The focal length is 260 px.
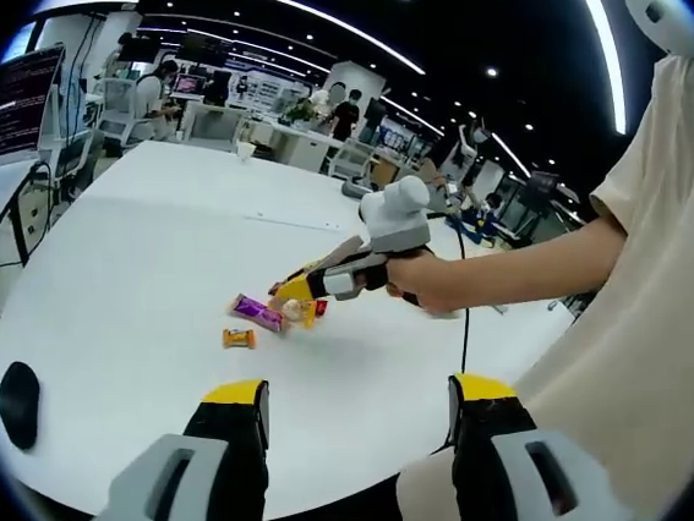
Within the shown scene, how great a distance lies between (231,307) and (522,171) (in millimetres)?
6237

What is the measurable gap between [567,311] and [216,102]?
9.524 feet

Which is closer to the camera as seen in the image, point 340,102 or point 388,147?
point 340,102

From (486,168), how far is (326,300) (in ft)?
19.649

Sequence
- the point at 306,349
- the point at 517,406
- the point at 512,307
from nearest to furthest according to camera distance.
the point at 517,406
the point at 306,349
the point at 512,307

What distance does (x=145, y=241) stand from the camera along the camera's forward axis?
35.6 cm

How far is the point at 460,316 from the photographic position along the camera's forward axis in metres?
0.596

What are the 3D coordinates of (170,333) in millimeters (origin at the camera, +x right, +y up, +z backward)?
(-219, -90, -259)

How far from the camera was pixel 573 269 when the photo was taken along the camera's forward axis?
0.201 m

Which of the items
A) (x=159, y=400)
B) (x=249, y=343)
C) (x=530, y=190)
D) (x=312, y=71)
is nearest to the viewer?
(x=159, y=400)

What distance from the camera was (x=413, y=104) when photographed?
5037mm

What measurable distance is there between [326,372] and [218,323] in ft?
0.517

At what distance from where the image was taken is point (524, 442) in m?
0.047

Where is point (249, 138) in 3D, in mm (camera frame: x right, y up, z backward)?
(-1864, 2290, -4270)

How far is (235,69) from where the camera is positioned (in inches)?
174.95

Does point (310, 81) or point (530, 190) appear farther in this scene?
point (310, 81)

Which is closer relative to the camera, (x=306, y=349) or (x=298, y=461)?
(x=298, y=461)

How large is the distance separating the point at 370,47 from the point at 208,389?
5.746 meters

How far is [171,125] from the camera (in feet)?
6.109

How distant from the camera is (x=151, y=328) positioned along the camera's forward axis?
247 mm

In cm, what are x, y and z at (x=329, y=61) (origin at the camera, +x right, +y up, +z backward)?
(-45.2, 475.2, -486.3)

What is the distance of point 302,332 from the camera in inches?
14.30

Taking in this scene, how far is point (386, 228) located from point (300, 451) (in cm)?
25.4
